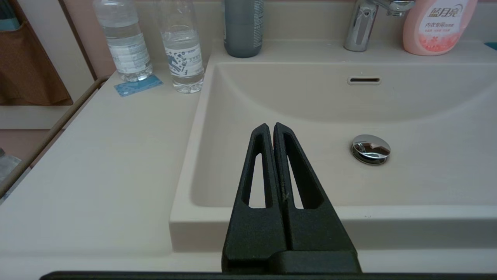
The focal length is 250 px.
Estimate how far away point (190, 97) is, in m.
0.463
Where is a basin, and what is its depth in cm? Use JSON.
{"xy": [442, 217], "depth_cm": 22.6}
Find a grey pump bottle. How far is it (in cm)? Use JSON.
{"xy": [238, 14], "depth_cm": 42.3}
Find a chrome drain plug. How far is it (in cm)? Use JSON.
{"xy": [370, 148], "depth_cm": 45.0}
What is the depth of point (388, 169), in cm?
42.6
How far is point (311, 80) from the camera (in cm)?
47.7
